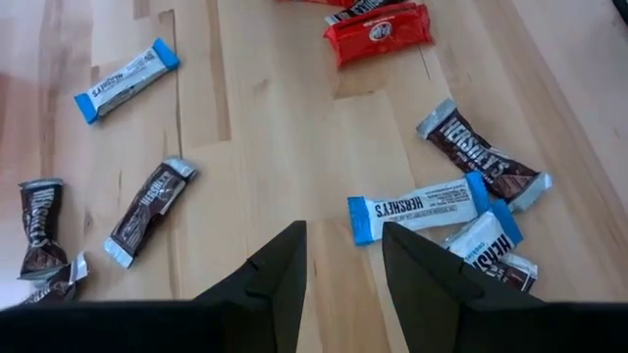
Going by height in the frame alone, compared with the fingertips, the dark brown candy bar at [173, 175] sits higher.
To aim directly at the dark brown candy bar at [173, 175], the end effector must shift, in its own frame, down.
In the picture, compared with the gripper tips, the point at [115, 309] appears lower.
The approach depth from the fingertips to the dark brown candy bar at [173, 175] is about 138 mm.
